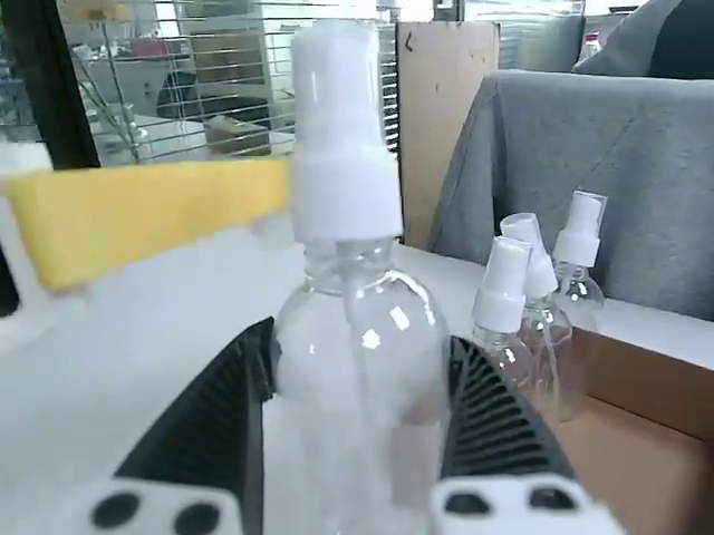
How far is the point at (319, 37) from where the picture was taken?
0.089 meters.
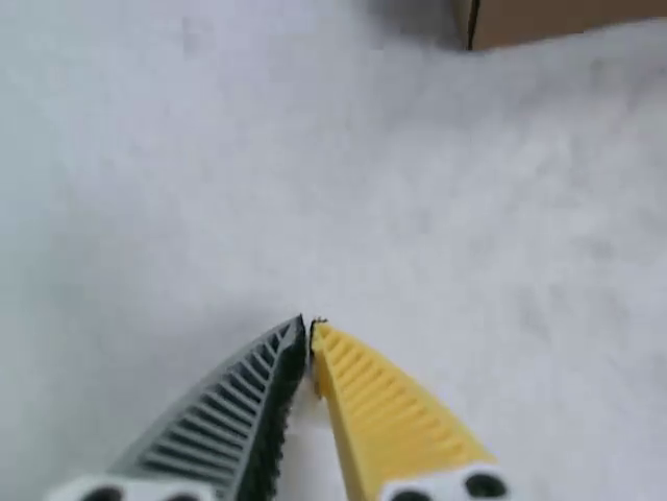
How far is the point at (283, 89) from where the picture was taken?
0.178 meters.
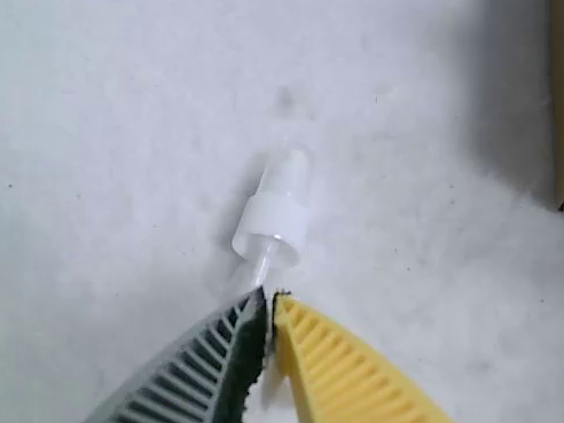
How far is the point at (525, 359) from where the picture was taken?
0.157 meters.
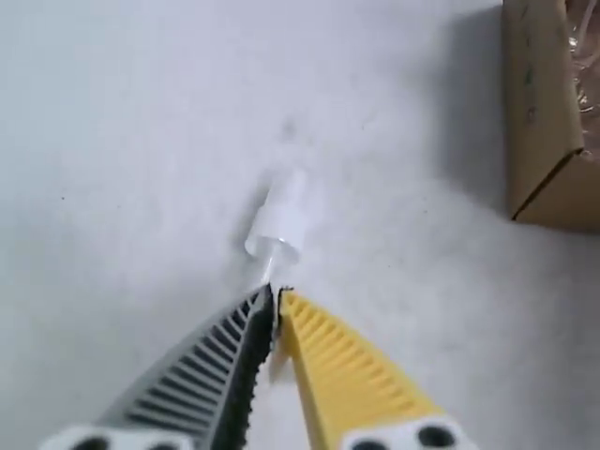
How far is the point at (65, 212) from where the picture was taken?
0.190 meters.
